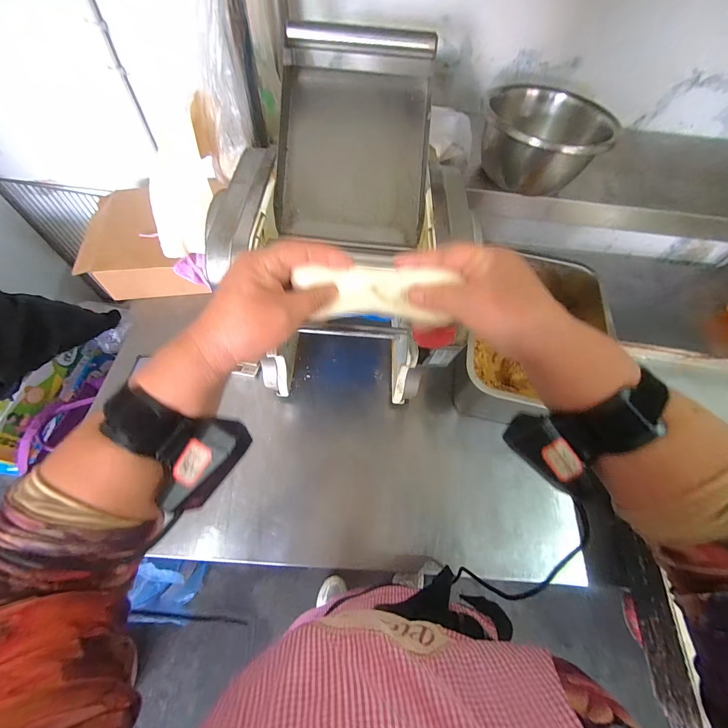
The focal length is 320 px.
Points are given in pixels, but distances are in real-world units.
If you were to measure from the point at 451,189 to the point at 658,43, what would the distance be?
528 mm

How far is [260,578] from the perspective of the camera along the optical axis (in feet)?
3.71

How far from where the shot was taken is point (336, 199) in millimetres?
420

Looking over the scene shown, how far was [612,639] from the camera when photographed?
108.4 centimetres

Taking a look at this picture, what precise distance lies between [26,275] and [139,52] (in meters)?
0.74

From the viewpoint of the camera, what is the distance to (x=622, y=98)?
61.7 cm

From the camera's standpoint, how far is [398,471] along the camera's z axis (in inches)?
24.00

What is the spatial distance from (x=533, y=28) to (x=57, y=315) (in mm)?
1162

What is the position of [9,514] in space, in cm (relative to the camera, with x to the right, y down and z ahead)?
(-21.5, 9.1, 19.2)

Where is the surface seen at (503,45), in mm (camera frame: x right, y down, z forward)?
(253, -579, 575)

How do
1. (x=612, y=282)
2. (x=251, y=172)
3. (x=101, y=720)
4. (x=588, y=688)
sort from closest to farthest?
(x=101, y=720) → (x=588, y=688) → (x=251, y=172) → (x=612, y=282)

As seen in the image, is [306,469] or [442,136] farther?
[306,469]

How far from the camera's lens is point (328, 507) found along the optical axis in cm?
57.7

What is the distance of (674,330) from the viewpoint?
877 millimetres

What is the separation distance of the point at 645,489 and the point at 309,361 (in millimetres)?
554

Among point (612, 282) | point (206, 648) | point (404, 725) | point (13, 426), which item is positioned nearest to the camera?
point (404, 725)

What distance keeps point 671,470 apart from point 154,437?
33.9 centimetres

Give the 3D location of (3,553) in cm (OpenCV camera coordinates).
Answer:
(-21.4, 11.2, 18.8)

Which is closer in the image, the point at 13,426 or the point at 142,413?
the point at 142,413

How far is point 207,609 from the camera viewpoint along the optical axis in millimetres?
1056

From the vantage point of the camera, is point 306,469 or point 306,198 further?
point 306,469

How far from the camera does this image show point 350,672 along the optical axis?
222 mm

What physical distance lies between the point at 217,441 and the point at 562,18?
82.5 cm
